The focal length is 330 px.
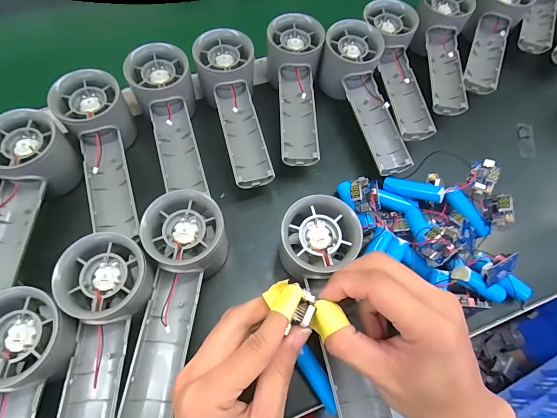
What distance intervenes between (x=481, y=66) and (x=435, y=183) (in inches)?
6.39

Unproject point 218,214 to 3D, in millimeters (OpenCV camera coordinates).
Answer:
(-44, 4, 242)

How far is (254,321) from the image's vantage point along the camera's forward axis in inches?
8.31

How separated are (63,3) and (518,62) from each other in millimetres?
1722

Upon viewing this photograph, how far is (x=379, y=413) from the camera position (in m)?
0.221

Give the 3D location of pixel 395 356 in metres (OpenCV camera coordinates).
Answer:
(0.069, 0.087, 0.198)

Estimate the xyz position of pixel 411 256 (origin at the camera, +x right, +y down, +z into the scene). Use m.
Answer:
(0.109, 0.039, 0.274)

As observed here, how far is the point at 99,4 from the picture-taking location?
59.31 inches

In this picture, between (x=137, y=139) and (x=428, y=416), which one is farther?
(x=137, y=139)

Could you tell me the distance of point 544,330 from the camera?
861 millimetres

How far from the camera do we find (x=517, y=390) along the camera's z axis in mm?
604

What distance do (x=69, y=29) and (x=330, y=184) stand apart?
169.9 centimetres

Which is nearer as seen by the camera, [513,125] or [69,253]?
[69,253]

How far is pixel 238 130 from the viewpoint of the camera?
316 mm

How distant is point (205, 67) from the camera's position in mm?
305

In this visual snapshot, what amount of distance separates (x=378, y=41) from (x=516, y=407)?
62.0cm

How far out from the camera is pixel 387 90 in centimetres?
32.7

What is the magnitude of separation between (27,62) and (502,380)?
199.6 cm

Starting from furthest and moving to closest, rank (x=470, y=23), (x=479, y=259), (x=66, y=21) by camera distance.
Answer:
1. (x=66, y=21)
2. (x=470, y=23)
3. (x=479, y=259)

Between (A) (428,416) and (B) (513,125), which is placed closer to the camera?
(A) (428,416)

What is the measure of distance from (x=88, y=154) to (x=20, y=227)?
0.078 meters

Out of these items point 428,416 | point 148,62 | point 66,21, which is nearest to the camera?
point 428,416

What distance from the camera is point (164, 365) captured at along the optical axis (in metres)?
0.226
